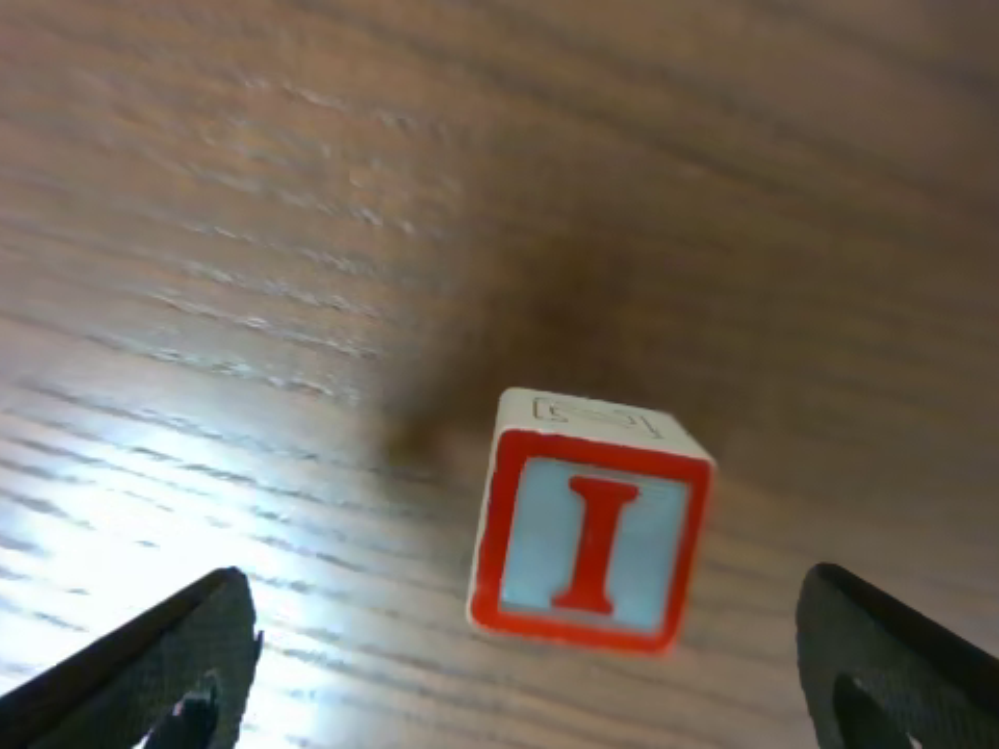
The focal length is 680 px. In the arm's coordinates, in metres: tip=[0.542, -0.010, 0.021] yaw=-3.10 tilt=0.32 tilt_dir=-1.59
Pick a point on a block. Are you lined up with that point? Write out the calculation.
Block: at (598, 481)
Going straight down, the gripper lands at: (514, 619)
Error right in the image ≈ 0.011 m
Error up in the image ≈ 0.021 m
Image right, in the arm's axes = (cos(yaw), sin(yaw)) = (cos(-3.10), sin(-3.10)) = (-0.999, -0.042)
Image up, in the arm's axes = (-sin(yaw), cos(yaw)) = (0.042, -0.999)
Move = error right × image right + error up × image up = 0.011 × (-0.999, -0.042) + 0.021 × (0.042, -0.999) = (-0.010, -0.021) m
Goal = tip + move = (0.542, -0.010) + (-0.010, -0.021) = (0.532, -0.031) m
Length of the move = √((-0.010)² + (-0.021)²) = 0.023 m
Lined up (within 0.02 m)? 0.023 ≥ 0.02, so no
